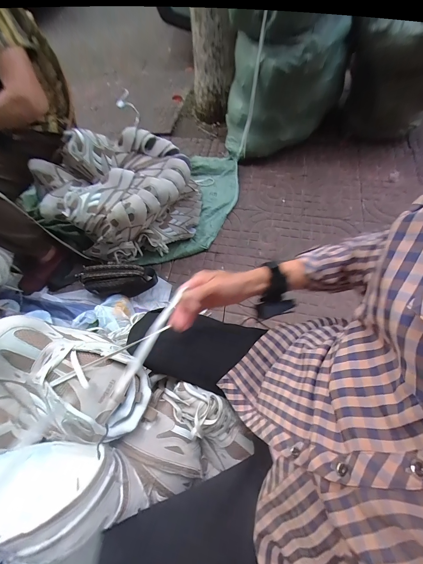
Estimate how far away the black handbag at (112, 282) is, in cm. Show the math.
Endpoints: (77, 280), (158, 280)
Actual size ~ 29.7 cm
Size in pixels = 158 - 77 = 81 px
Focal length ~ 250 px
Distance = focal length * actual size / size in pixels = 250 * 29.7 / 81 = 91.7 cm
